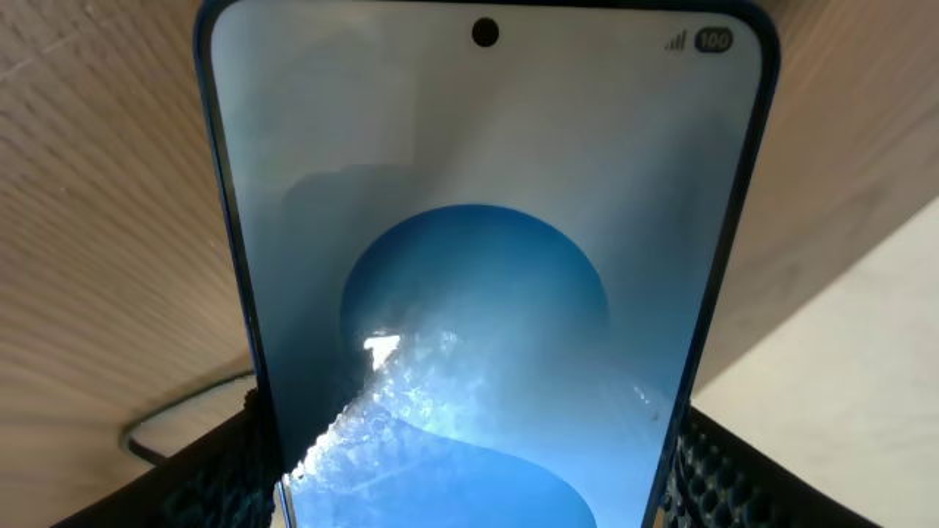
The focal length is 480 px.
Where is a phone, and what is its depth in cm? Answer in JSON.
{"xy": [487, 154], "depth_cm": 6.9}
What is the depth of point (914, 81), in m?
0.199
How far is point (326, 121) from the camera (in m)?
0.067
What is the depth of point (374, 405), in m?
0.086
